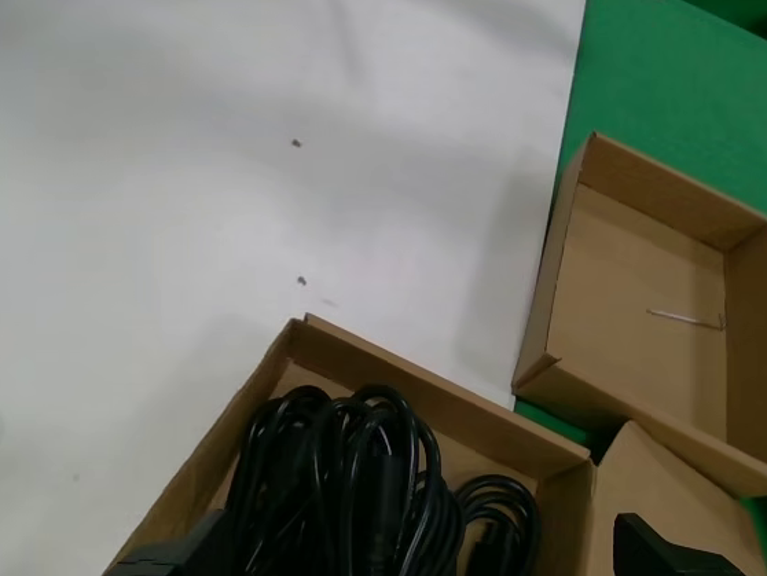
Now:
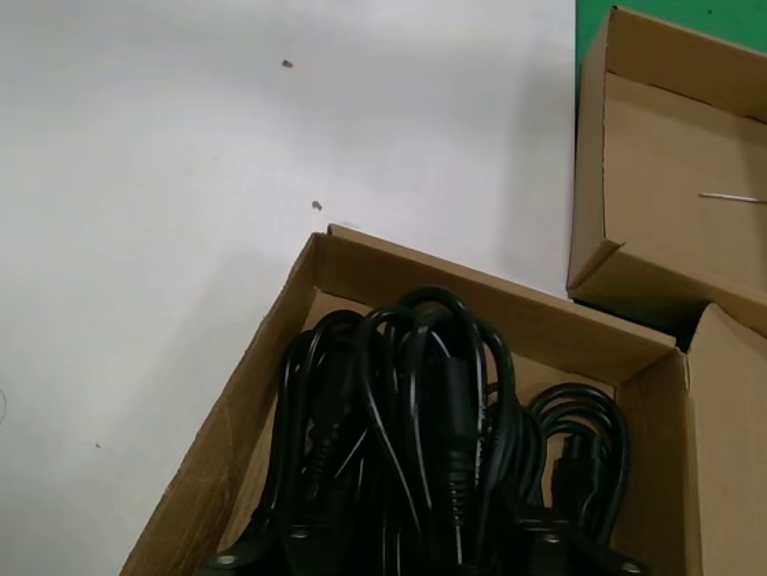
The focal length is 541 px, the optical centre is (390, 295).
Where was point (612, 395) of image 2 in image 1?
[533, 488]
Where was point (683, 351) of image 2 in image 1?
[595, 463]
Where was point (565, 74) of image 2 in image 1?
[546, 181]
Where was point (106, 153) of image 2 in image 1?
[123, 208]
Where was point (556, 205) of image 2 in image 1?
[515, 305]
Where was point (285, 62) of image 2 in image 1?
[294, 141]
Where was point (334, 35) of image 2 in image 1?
[343, 120]
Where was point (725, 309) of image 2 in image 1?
[642, 426]
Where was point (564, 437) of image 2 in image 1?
[485, 522]
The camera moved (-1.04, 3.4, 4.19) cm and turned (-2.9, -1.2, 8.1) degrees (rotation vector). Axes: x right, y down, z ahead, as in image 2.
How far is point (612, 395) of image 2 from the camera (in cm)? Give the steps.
In image 1: (533, 488)
Lens distortion: small
Without the rotation = (533, 488) rotated by (2.9, 1.2, -8.1) degrees = (567, 436)
Disparity in x = 567 - 612 = -45 px
Pixels from centre = 567 - 390 = 177 px
Depth = (focal length * move right - pixels from centre * move ahead) / disparity = (541 * (-1.04) - 177 * 4.19) / (-45) = (-562.64 - 741.63) / (-45) = -1304.27 / (-45) = 29.0 cm
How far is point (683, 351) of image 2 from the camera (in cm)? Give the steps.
In image 1: (595, 463)
Lens distortion: small
Without the rotation = (595, 463) rotated by (2.9, 1.2, -8.1) degrees = (625, 404)
Disparity in x = 625 - 683 = -58 px
Pixels from centre = 625 - 390 = 235 px
Depth = (focal length * move right - pixels from centre * move ahead) / disparity = (541 * (-1.04) - 235 * 4.19) / (-58) = (-562.64 - 984.65) / (-58) = -1547.29 / (-58) = 26.7 cm
